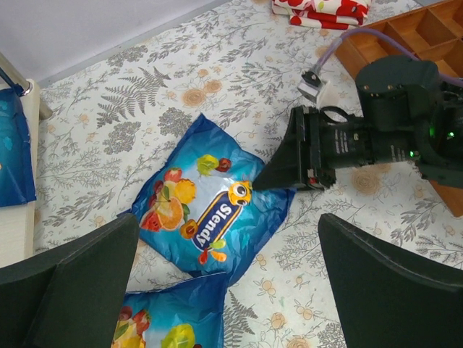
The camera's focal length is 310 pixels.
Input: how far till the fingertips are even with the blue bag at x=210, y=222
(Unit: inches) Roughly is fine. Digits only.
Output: 5
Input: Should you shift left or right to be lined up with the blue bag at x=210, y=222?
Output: left
